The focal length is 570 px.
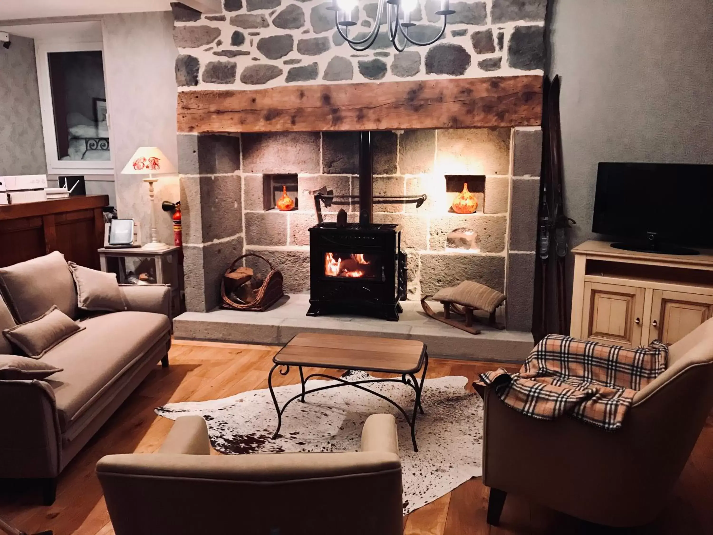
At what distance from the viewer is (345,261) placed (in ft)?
14.3

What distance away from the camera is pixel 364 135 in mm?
4242

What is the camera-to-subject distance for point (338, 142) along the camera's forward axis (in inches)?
185

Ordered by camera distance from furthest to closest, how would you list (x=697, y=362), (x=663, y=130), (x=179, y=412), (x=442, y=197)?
(x=442, y=197) > (x=663, y=130) > (x=179, y=412) > (x=697, y=362)

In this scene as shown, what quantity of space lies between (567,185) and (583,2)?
1257mm

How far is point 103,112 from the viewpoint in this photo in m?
5.24

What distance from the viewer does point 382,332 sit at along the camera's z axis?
13.3ft

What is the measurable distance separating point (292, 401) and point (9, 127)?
3740 mm

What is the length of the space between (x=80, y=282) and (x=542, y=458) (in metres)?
2.88

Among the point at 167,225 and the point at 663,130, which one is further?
the point at 167,225

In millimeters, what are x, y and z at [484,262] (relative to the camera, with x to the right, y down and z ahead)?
(1014, -37, 4523)

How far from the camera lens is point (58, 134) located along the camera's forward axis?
5281 mm

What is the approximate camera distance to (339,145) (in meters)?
4.71

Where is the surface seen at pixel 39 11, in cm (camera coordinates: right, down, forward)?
(-251, -202, 452)

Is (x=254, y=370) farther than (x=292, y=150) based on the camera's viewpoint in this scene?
No

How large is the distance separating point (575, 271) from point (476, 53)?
5.19 feet

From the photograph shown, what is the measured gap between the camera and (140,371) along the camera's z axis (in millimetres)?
3320

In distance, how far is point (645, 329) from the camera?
357cm

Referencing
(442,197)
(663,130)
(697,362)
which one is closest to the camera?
(697,362)

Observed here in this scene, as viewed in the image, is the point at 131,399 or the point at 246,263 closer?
the point at 131,399

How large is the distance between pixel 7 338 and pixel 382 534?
7.71ft

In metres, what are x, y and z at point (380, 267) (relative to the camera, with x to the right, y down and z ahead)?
(0.18, 0.00, 4.31)

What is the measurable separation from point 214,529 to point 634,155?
3706 millimetres
